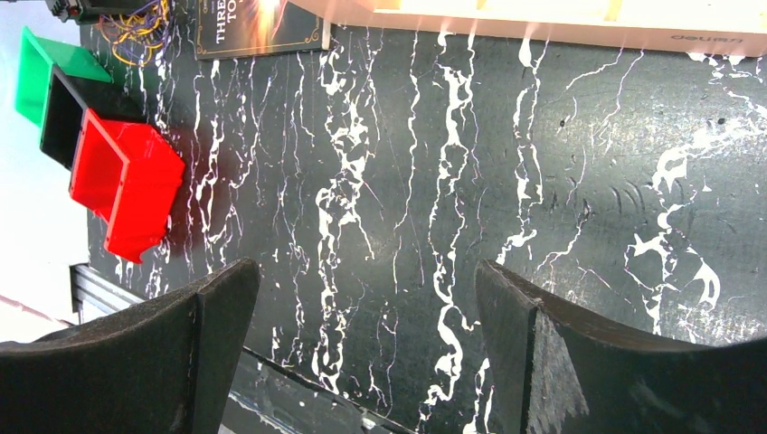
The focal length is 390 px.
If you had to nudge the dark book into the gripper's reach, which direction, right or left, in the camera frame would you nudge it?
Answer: right
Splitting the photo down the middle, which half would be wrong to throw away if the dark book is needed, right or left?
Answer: left
